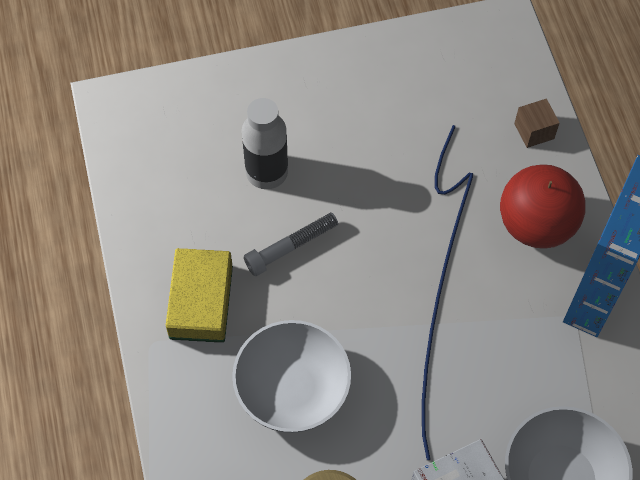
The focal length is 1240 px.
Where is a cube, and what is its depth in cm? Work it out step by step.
Position in the image: (536, 123)
Edge pixels: (527, 104), (546, 141)
Apparent size = √((546 − 527)² + (141 − 104)²) = 42 px
Physical size ≈ 4.4 cm
Depth = focal length × physical size / apparent size = 1240 × 4.4 / 42 = 129.9 cm
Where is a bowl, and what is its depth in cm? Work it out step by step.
Position in the image: (291, 376)
Edge pixels: (251, 416), (332, 335)
Apparent size = √((332 − 251)² + (416 − 335)²) = 115 px
Physical size ≈ 10.8 cm
Depth = focal length × physical size / apparent size = 1240 × 10.8 / 115 = 116.5 cm
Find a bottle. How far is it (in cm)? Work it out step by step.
Position in the image: (265, 145)
Edge pixels: (243, 144), (286, 142)
Apparent size = √((286 − 243)² + (144 − 142)²) = 43 px
Physical size ≈ 4.2 cm
Depth = focal length × physical size / apparent size = 1240 × 4.2 / 43 = 121.1 cm
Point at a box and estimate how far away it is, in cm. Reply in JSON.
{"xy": [609, 261], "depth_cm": 108.5}
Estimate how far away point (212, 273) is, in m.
1.210
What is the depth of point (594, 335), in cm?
121.5
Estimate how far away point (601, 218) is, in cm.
127.7
